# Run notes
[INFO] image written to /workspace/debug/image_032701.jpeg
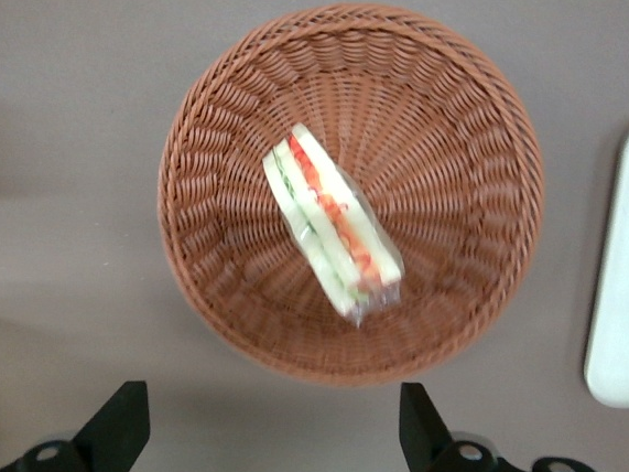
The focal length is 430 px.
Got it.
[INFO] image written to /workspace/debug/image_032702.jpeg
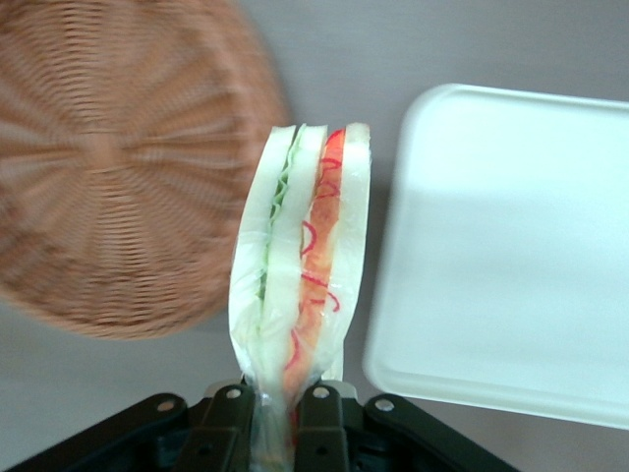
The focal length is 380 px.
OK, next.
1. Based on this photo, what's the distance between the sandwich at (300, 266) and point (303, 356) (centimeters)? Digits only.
3.0
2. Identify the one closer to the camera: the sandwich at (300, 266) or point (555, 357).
sandwich at (300, 266)
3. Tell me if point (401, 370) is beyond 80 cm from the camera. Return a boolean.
false
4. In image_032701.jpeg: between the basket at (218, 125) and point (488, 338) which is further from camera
point (488, 338)
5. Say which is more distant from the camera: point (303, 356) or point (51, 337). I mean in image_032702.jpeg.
point (51, 337)
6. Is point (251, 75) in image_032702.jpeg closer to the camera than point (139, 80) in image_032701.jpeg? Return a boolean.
true
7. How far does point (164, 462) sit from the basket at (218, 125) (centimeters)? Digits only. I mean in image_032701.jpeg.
36.2
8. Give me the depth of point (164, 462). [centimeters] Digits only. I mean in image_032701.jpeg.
45.0
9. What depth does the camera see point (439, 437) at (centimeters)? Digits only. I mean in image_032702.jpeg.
9.5
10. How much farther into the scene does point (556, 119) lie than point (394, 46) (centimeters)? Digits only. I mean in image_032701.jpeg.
4.8
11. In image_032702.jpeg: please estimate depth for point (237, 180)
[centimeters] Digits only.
29.5
